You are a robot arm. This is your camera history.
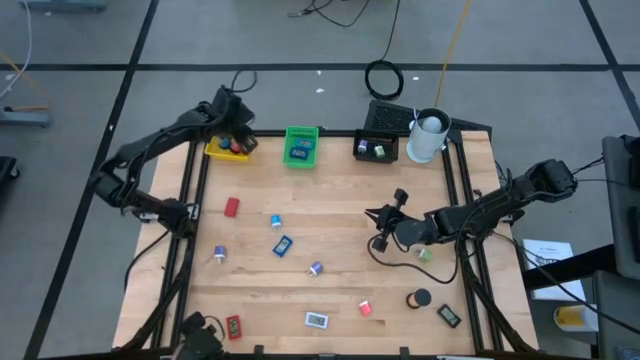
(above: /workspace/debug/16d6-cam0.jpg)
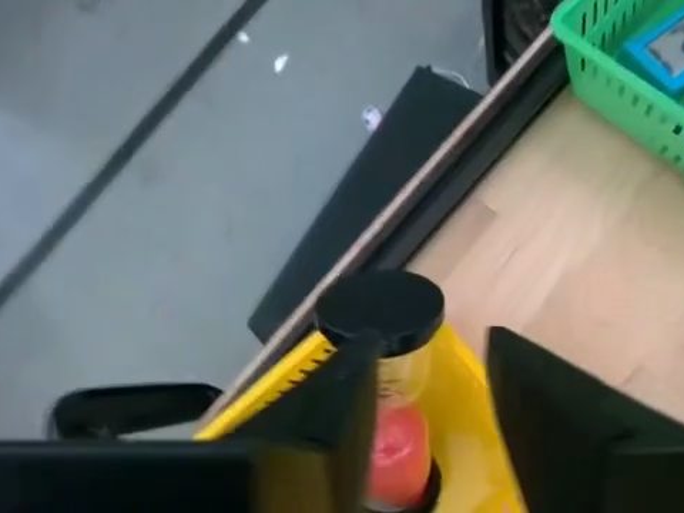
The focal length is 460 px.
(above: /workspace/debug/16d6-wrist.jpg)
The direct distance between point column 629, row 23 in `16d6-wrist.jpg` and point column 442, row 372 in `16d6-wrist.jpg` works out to 187 mm.
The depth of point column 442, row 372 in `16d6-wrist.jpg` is 201 mm.
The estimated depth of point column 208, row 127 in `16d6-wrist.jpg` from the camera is 1264 mm.
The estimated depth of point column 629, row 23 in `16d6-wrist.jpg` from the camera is 207 mm.
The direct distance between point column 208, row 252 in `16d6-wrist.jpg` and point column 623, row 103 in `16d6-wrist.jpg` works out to 1078 mm.
